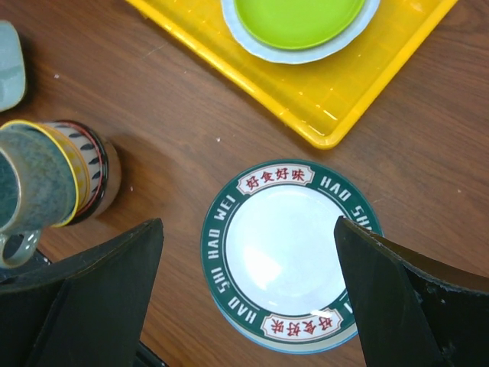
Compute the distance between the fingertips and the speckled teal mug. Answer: About 23.8 cm.
